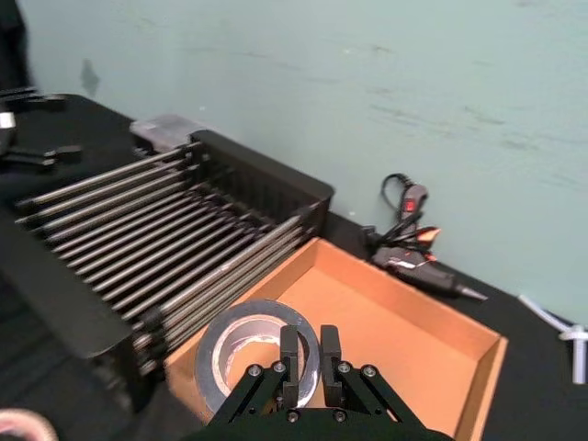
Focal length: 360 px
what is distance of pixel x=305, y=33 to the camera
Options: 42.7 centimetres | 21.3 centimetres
42.7 centimetres
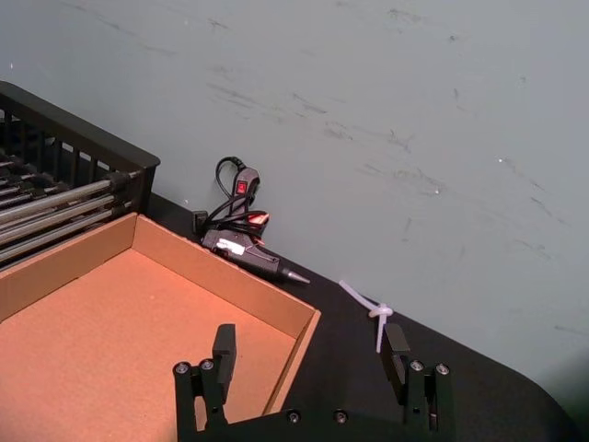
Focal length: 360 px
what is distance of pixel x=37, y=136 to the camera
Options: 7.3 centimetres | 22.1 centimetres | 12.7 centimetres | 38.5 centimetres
38.5 centimetres
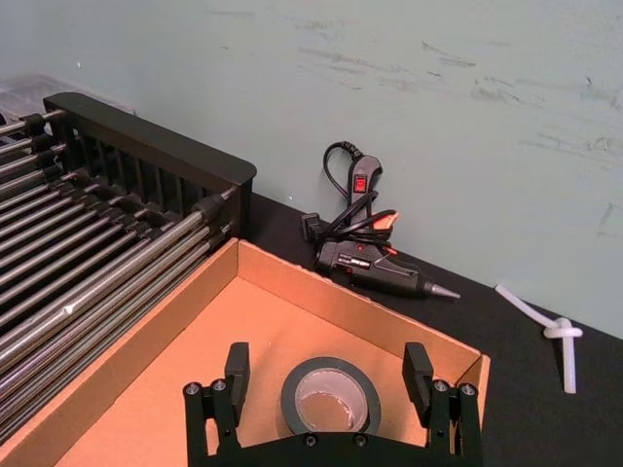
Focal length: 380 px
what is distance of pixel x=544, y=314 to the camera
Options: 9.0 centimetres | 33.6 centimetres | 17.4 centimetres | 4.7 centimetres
33.6 centimetres
